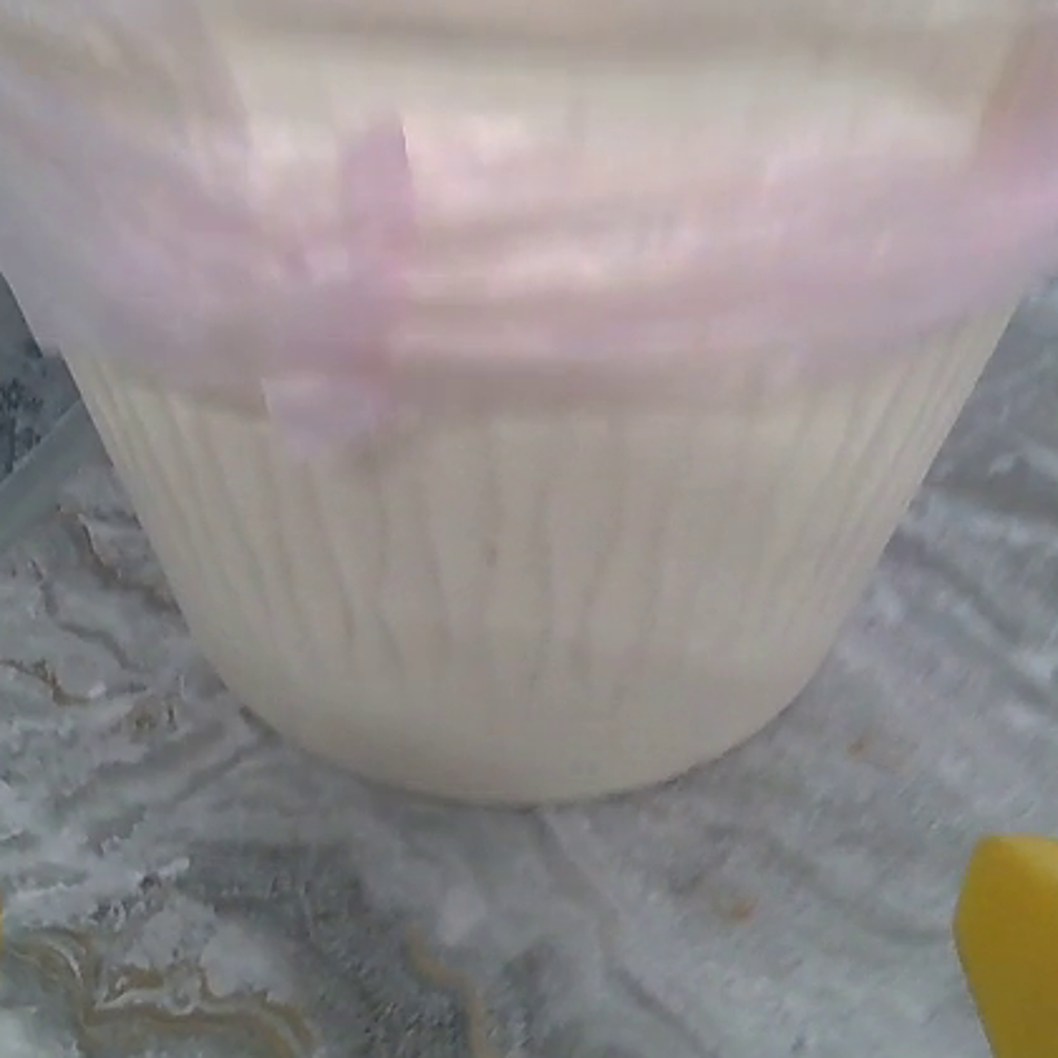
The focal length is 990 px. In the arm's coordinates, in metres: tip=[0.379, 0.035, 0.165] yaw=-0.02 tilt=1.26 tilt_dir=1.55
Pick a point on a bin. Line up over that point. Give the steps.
Bin: at (522, 494)
Going straight down, the gripper lands: below the image
Offset right in the image ≈ 0.008 m
Offset up in the image ≈ 0.073 m
Image right, in the arm's axes = (cos(yaw), sin(yaw)) = (cos(-0.02), sin(-0.02)) = (1.000, -0.020)
Image up, in the arm's axes = (-sin(yaw), cos(yaw)) = (0.020, 1.000)
Move = offset right × image right + offset up × image up = 0.008 × (1.000, -0.020) + 0.073 × (0.020, 1.000) = (0.009, 0.073) m
Goal = tip + move = (0.379, 0.035) + (0.009, 0.073) = (0.388, 0.108) m
Distance to move = √(0.009² + 0.073²) = 0.074 m
Lined up before moving (within 0.02 m)? 0.074 ≥ 0.02, so no
